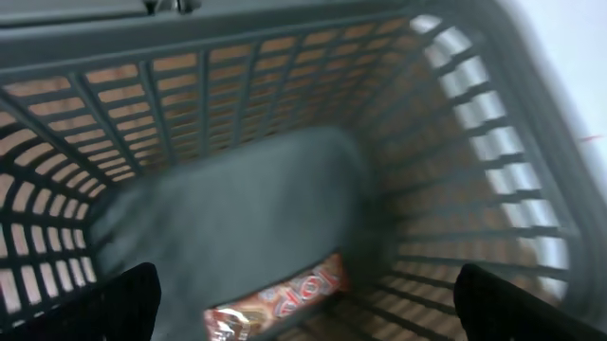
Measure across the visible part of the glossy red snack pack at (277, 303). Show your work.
Real size ≈ 4.1 cm
Edges: (270, 287), (284, 318)
Size in the image = √((284 − 270)² + (318 − 287)²) = 34 px
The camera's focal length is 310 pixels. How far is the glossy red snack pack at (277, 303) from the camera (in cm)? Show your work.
Depth = focal length × real size ÷ size in the image = 310 × 4.1 ÷ 34 = 37.4 cm
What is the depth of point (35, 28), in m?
0.137
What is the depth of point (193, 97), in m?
0.240
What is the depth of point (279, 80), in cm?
27.1
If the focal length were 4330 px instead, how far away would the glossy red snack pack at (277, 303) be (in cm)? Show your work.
Depth = focal length × real size ÷ size in the image = 4330 × 4.1 ÷ 34 = 522.1 cm
